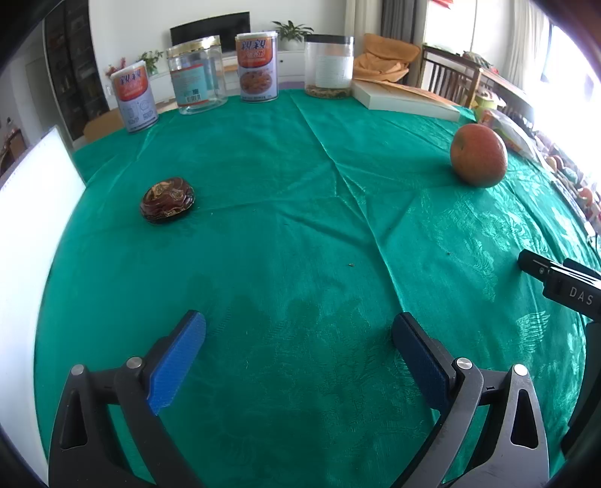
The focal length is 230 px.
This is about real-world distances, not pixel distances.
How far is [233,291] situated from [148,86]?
376 mm

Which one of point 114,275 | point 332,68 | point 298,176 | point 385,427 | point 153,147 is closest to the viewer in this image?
point 385,427

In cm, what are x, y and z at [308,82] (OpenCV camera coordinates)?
(1.9, -28.0, 31.8)

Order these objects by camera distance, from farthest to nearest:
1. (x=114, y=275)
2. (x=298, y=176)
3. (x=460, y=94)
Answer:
(x=460, y=94)
(x=298, y=176)
(x=114, y=275)

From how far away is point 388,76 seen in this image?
1.25 m

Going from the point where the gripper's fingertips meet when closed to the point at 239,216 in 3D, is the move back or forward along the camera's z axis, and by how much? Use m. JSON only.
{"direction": "forward", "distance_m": 0.027}

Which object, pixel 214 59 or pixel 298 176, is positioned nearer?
pixel 298 176

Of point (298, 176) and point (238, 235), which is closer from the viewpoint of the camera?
point (238, 235)

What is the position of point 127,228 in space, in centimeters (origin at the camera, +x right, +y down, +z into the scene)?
(-14.0, -1.6, 15.3)

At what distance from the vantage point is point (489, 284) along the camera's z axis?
123 mm

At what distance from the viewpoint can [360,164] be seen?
0.20 m

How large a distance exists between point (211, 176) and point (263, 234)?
0.09m

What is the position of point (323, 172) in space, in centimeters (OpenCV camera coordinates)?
(2.2, -6.4, 18.9)

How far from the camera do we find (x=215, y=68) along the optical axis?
0.27 meters

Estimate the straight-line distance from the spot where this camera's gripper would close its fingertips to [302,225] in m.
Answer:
0.06

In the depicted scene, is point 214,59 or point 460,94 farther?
point 460,94

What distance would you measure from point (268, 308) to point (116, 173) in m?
0.26

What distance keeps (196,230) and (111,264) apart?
2.97 inches

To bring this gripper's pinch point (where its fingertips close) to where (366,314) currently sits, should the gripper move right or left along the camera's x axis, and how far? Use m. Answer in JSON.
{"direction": "right", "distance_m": 0.036}

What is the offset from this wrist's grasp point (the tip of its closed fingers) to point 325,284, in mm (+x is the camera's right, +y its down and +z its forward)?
(16, -15, -4)

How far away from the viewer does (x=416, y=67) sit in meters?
1.48

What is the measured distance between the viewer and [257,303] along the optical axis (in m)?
0.12

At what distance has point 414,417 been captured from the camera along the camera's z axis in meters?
0.08

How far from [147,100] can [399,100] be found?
0.41 meters

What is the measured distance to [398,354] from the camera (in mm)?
102

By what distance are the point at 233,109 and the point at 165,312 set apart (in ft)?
1.01

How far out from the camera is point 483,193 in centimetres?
18.4
